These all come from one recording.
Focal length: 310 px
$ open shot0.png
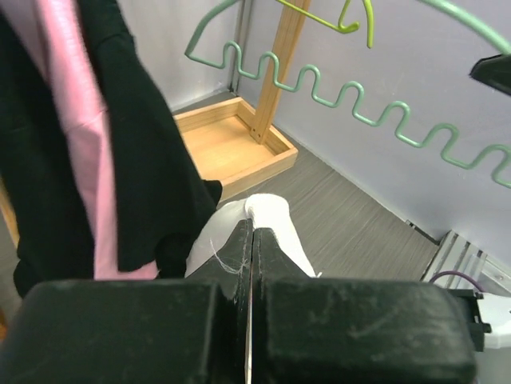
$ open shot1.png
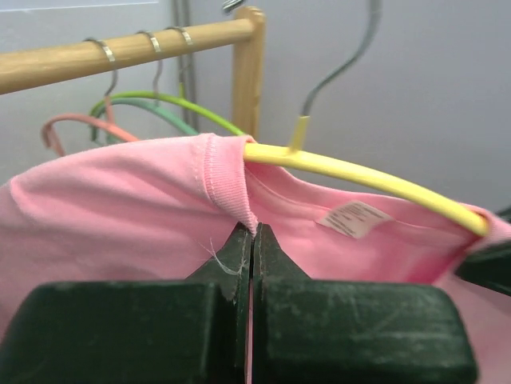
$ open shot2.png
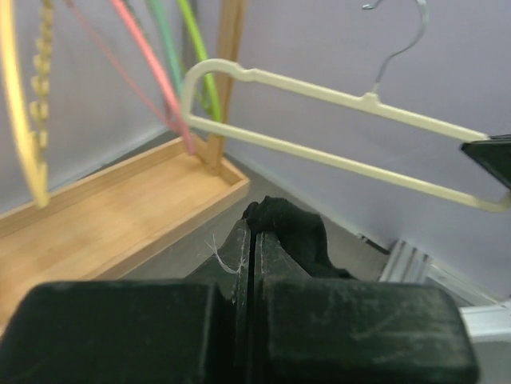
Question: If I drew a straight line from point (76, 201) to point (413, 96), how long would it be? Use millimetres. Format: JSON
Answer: {"result_mm": 748}

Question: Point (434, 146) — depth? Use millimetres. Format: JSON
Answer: {"result_mm": 626}

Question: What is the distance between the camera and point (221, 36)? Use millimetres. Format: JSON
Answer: {"result_mm": 580}

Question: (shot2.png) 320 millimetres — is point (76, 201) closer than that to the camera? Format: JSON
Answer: {"result": false}

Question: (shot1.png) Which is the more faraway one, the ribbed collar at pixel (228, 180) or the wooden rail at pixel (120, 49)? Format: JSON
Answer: {"result": "wooden rail"}

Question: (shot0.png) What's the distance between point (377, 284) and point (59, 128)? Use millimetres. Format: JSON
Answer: {"result_mm": 221}

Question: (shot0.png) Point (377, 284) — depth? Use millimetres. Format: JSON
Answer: {"result_mm": 35}

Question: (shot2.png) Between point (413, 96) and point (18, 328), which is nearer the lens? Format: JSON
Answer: {"result": "point (18, 328)"}

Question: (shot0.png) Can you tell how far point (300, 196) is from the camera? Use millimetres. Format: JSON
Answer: {"result_mm": 718}

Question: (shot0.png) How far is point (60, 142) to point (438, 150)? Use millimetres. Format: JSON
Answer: {"result_mm": 707}

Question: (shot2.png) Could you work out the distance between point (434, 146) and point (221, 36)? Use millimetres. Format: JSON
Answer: {"result_mm": 470}

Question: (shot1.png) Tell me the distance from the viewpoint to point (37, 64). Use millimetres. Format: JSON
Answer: {"result_mm": 244}

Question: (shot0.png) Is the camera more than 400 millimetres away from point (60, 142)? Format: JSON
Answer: {"result": false}

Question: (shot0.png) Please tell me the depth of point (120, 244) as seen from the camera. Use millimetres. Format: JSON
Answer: {"result_mm": 243}

